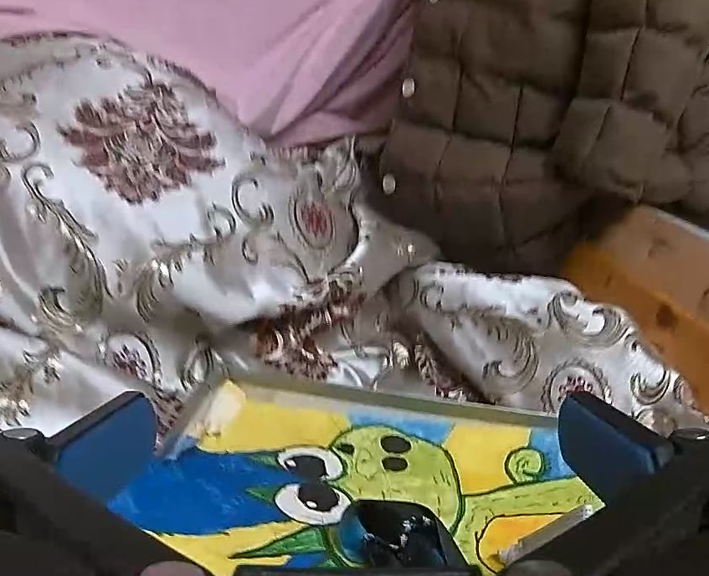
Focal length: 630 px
The spot at column 276, row 182 — depth? Roughly is fine.
Answer: Its depth is about 68 centimetres.
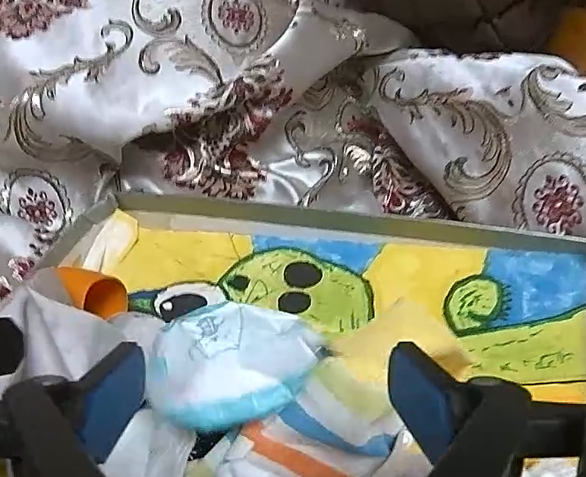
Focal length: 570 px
The spot at column 508, row 340 — depth? Roughly is fine.
Answer: Its depth is about 32 centimetres.
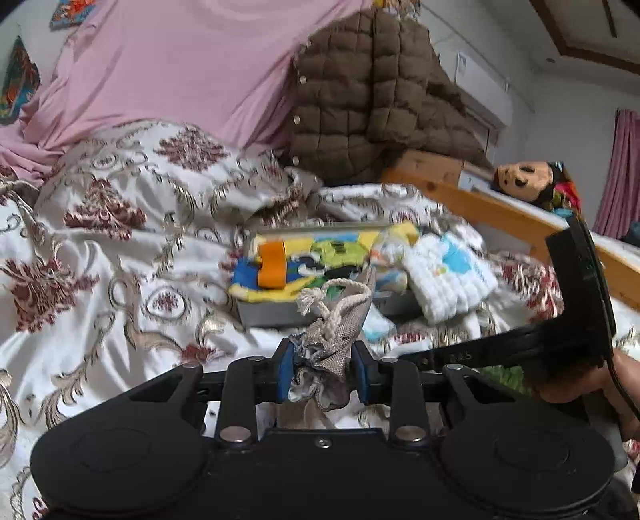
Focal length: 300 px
The spot at column 527, row 201 — depth? Roughly is fine.
Answer: Its depth is about 61 centimetres.
